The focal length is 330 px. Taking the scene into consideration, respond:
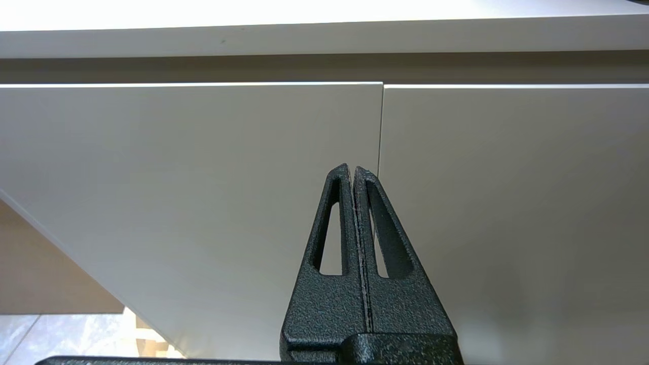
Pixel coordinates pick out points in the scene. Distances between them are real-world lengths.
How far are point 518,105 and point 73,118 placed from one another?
41.6 cm

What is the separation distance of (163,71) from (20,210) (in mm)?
350

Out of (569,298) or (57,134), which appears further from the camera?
(569,298)

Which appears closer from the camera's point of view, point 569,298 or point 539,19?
point 539,19

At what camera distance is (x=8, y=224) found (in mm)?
722

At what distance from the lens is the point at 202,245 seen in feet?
1.522

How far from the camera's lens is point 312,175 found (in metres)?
0.344

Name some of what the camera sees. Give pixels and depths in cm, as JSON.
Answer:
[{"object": "cabinet doors", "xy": [203, 177], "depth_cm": 36.6}]

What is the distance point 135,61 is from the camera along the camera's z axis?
0.935ft

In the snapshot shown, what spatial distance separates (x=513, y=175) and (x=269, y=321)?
1.643ft

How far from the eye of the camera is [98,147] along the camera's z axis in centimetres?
35.2

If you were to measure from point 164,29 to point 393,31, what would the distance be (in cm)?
17.9

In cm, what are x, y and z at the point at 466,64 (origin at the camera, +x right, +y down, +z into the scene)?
(11.1, -9.7, 25.8)

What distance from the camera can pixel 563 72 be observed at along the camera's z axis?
25.4cm

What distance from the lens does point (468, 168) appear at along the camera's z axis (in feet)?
1.029

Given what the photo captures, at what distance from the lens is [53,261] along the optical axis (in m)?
0.822

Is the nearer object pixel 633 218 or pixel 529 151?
pixel 529 151

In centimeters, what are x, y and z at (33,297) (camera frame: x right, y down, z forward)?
(-87.7, 33.3, 98.1)
